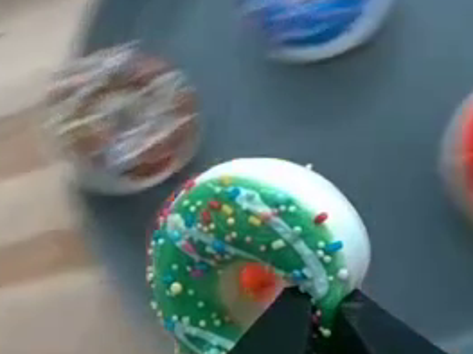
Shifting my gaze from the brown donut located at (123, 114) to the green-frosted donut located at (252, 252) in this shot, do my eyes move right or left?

right

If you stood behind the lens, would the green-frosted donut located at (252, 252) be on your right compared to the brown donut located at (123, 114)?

yes

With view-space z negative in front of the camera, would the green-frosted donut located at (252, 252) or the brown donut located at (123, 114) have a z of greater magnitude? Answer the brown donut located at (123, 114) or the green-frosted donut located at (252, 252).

the brown donut

